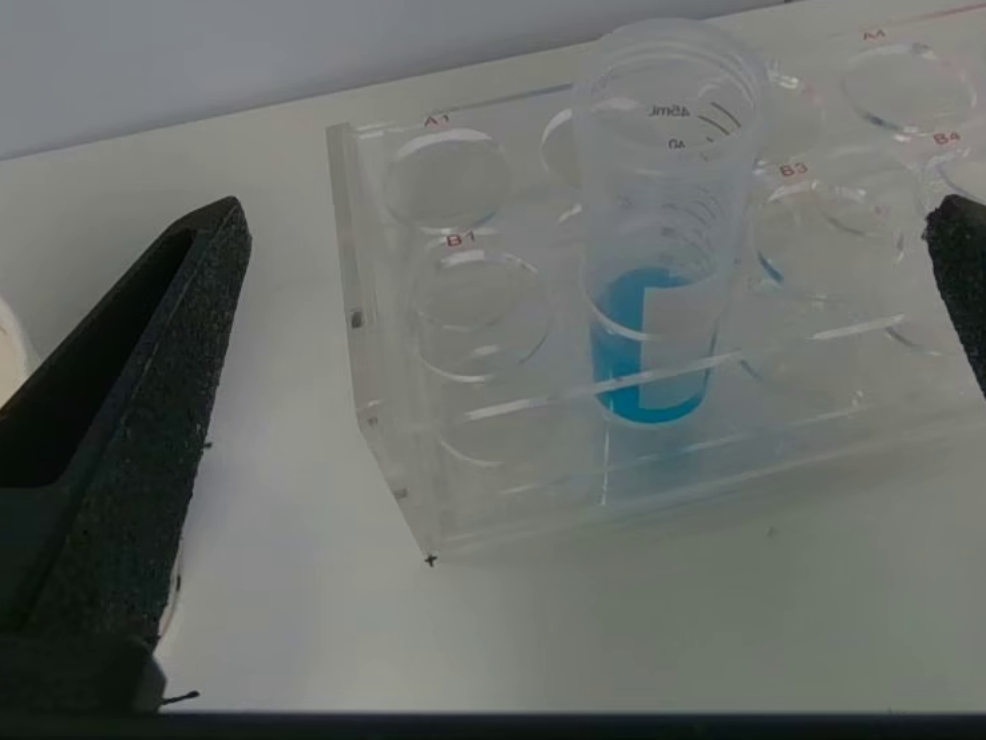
What's the depth to the blue tube near x=656, y=340? No need to be exact.
=> Estimated at 172 mm.
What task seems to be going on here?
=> Picking or placing a tube in a rack.
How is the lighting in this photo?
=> The lighting is rather dim and flat, giving the photo a hazy, low-contrast look.
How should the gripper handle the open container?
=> Grip gently and keep it upright.
